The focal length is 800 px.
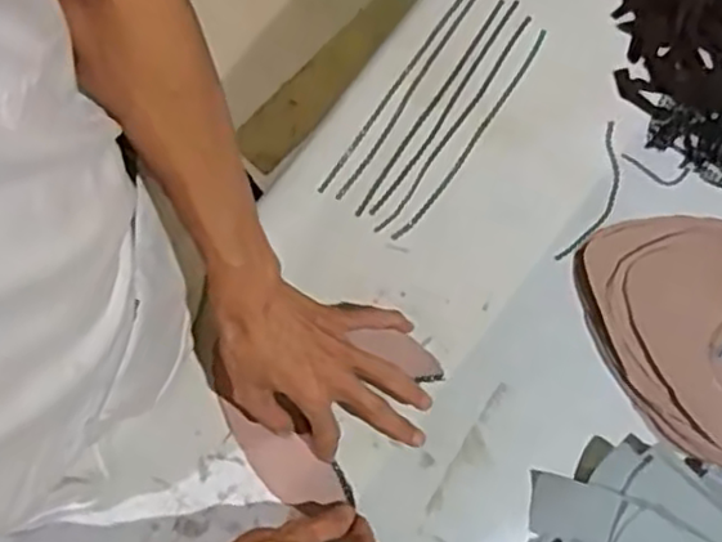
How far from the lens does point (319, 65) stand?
1543 mm

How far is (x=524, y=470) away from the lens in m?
0.656

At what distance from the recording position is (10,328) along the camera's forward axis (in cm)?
34.2

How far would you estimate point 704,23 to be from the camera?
70.5cm

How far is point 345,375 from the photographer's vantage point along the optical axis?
23.15 inches

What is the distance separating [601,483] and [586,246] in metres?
0.194

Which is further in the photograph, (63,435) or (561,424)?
(561,424)

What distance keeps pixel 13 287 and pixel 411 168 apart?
420 millimetres

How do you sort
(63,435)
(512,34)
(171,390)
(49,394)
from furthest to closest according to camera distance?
(512,34) > (171,390) > (63,435) > (49,394)

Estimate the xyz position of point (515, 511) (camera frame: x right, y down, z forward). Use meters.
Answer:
(0.125, 0.195, 0.651)

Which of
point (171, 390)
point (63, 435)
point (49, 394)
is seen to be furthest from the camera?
point (171, 390)

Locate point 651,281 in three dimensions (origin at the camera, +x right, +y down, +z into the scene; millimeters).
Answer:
(245, 9, 674)

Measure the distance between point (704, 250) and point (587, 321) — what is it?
0.118m

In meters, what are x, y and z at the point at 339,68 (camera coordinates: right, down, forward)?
(-0.042, -0.388, 1.529)

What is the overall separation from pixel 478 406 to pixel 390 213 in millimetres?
178

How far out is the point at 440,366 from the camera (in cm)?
66.5

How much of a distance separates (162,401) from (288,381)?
136 millimetres

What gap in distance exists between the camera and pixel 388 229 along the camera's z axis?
2.235 feet

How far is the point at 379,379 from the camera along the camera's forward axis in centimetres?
59.9

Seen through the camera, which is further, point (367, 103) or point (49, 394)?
point (367, 103)

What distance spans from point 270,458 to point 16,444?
28.9 centimetres

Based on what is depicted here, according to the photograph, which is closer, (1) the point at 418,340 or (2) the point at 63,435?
(2) the point at 63,435

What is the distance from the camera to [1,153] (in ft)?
0.965
